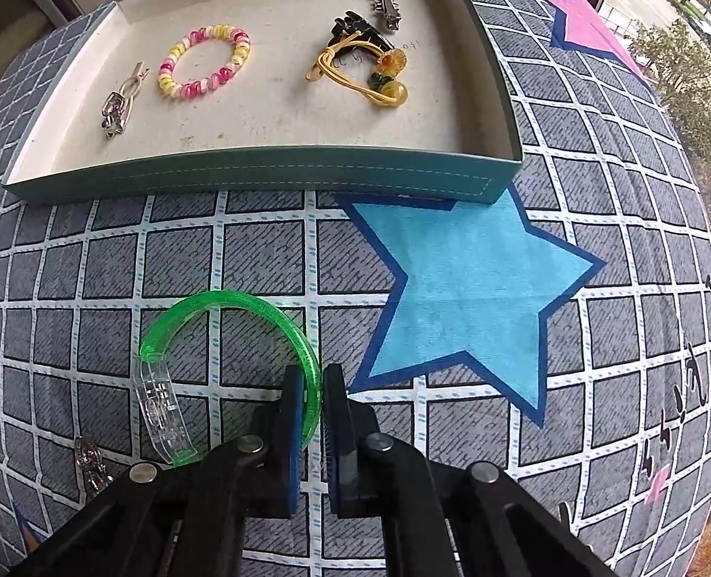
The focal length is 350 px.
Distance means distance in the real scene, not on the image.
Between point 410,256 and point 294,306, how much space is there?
0.175 feet

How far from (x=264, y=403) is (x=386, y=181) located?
10.4 cm

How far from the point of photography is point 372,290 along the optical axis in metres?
0.14

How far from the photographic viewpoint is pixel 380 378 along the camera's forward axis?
134 mm

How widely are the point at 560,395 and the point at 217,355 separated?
15.3cm

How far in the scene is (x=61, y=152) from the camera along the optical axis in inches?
6.40

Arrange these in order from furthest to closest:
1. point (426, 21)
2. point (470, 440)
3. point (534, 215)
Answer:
point (426, 21) → point (534, 215) → point (470, 440)

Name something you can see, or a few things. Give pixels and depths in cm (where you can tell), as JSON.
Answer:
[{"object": "silver clip", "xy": [120, 108], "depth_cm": 15.5}, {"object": "green plastic bangle", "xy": [229, 304]}, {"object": "open teal tray", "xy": [263, 175], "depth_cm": 13.8}, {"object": "pink-yellow bead bracelet", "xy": [204, 60]}]

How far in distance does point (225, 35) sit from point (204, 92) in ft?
0.19

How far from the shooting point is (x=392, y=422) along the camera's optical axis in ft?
0.43

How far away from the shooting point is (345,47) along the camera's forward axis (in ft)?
0.51

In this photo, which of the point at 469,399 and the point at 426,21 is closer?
the point at 469,399

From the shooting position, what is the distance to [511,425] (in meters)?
0.13

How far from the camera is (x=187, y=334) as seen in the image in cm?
13.7

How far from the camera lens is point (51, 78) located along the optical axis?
0.19m

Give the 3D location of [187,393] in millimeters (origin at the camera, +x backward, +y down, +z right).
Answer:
(-132, 46, -72)

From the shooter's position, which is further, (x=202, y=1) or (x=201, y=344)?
(x=202, y=1)

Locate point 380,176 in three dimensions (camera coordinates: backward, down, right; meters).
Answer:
(-0.135, -0.045, 0.011)
